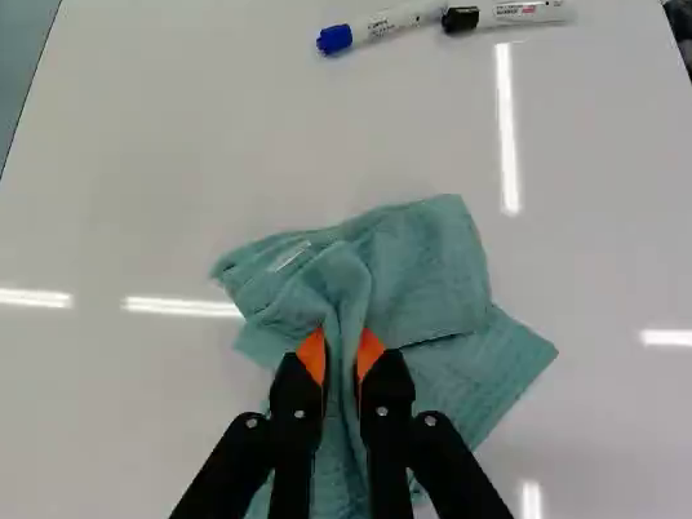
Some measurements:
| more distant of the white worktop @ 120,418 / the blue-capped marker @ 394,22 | the blue-capped marker |
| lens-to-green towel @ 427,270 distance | 20.9 cm |
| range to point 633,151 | 26.4 cm |
